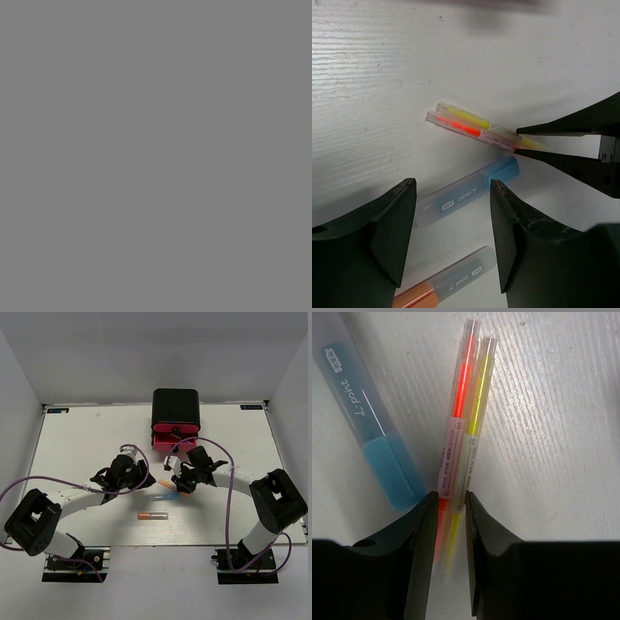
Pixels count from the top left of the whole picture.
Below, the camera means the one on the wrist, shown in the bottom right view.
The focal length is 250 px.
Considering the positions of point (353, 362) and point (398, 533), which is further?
point (353, 362)

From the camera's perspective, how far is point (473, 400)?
0.146 metres

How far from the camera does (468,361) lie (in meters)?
0.143

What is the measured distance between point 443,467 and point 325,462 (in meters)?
0.075

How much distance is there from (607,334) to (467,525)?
132 millimetres

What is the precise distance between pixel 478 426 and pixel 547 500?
0.211 ft

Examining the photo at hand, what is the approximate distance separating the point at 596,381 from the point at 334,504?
0.177 meters

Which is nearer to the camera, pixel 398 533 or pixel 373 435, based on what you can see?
pixel 398 533

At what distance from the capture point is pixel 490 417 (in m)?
0.149

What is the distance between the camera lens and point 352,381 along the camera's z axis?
13.4 centimetres

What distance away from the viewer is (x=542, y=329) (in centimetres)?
14.0

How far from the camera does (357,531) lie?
0.164 meters

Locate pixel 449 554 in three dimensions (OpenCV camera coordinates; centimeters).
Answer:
(-1.1, 5.9, 16.6)

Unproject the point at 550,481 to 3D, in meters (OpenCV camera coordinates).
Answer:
(0.052, 0.009, 0.156)

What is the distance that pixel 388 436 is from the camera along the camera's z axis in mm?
140

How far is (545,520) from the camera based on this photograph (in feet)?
0.529

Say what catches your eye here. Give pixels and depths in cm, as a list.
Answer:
- blue tube (365, 421): 13.7 cm

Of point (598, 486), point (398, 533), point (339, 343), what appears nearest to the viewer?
point (398, 533)
